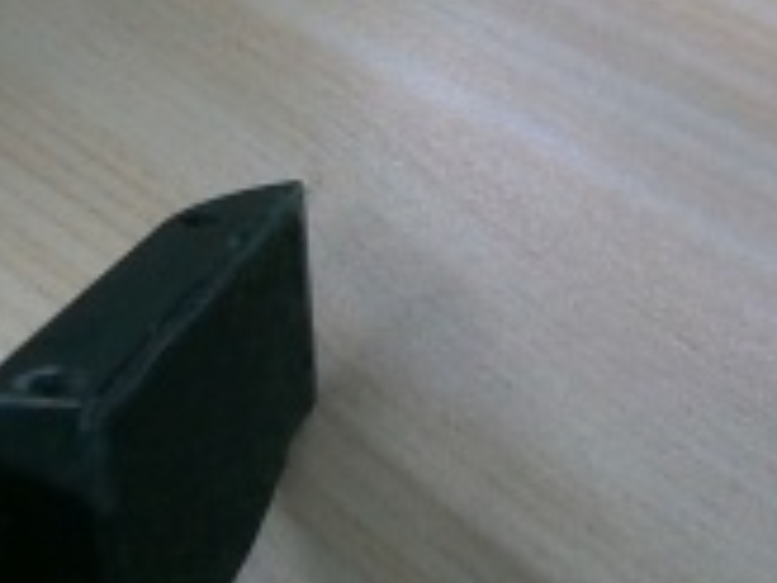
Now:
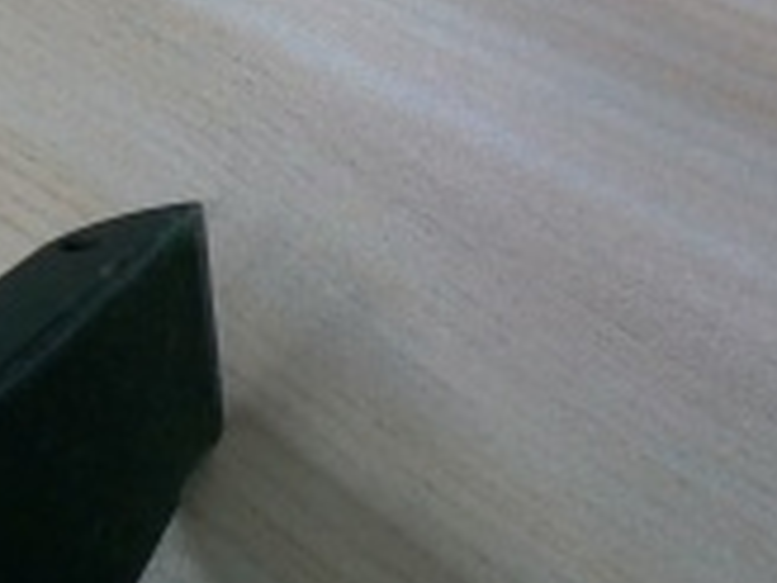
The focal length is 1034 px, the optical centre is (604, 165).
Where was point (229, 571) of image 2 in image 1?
[300, 552]
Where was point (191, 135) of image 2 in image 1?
[273, 139]
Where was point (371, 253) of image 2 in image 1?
[441, 257]
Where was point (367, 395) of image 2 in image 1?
[434, 392]
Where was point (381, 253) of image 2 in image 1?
[450, 257]
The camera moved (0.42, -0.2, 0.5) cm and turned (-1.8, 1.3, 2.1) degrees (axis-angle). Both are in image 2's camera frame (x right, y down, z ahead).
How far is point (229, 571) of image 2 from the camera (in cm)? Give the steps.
Match in image 1: (300, 552)
Lens distortion: small
Corrected for the turn = (300, 552) rotated by (1.8, -1.3, -2.1) degrees = (292, 529)
Shift in x = 292 - 229 = 63 px
Pixels from centre = 292 - 604 = -312 px
Depth = (focal length · move right - pixels from centre · move ahead) / shift = (1034 · 0.42 - (-312) · 0.5) / 63 = (434.28 - (-156)) / 63 = 590.28 / 63 = 9.4 cm
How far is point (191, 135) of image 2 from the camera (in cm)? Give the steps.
Match in image 1: (273, 139)
Lens distortion: small
Corrected for the turn = (273, 139) rotated by (1.8, -1.3, -2.1) degrees = (245, 119)
Shift in x = 245 - 191 = 54 px
Pixels from centre = 245 - 604 = -359 px
Depth = (focal length · move right - pixels from centre · move ahead) / shift = (1034 · 0.42 - (-359) · 0.5) / 54 = (434.28 - (-179.5)) / 54 = 613.78 / 54 = 11.4 cm
